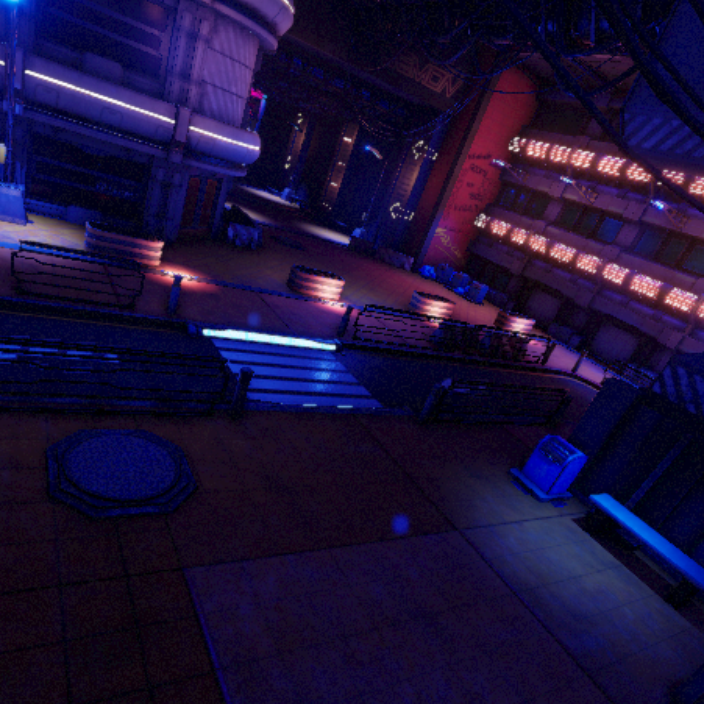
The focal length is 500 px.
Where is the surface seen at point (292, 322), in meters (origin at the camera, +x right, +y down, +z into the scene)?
(-1.96, -0.86, 16.23)

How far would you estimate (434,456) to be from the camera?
11.1 meters

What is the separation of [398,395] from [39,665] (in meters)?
11.0

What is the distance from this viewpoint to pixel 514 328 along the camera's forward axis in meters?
27.1

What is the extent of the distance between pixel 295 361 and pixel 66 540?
28.5 feet

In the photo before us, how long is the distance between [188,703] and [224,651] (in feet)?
2.21

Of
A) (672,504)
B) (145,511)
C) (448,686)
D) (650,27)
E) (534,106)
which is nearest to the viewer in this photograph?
(448,686)

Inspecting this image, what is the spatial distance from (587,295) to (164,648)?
2860cm

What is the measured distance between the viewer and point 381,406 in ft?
42.9

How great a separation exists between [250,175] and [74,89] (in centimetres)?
4437

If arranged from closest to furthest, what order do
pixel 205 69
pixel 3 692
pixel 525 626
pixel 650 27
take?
1. pixel 3 692
2. pixel 525 626
3. pixel 650 27
4. pixel 205 69

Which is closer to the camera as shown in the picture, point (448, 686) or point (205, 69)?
point (448, 686)

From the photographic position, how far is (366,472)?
9.49m

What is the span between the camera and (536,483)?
11.3m

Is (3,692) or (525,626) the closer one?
(3,692)

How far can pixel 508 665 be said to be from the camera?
6.34 meters

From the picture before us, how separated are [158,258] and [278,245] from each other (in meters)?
11.0

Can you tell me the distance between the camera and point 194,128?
17.7 m

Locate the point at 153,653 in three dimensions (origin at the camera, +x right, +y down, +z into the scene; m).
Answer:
(-2.07, 3.15, 4.75)

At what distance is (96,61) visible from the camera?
16269mm

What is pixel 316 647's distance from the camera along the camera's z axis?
5533 millimetres

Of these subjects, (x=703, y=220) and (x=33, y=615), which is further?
(x=703, y=220)

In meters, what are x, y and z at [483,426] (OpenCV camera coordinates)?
(3.53, 2.12, 13.75)
